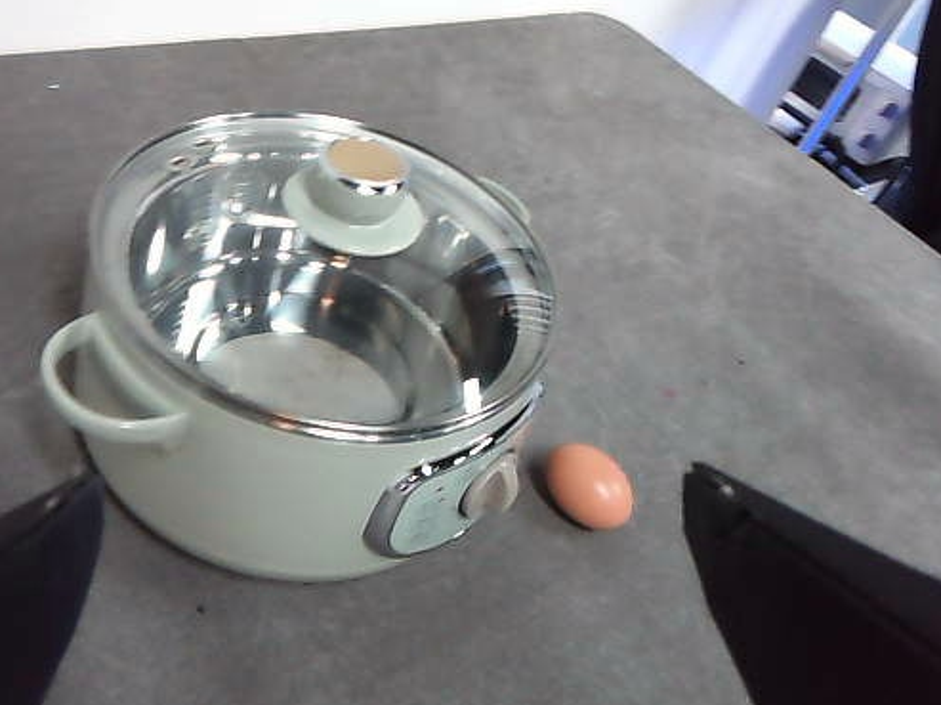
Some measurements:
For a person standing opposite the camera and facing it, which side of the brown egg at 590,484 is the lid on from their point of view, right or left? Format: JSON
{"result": "right"}
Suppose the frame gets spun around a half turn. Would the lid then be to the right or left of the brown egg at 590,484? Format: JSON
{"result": "right"}
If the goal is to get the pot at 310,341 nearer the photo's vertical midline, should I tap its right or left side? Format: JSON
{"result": "left"}
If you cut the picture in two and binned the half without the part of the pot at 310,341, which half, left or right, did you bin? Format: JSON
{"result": "right"}
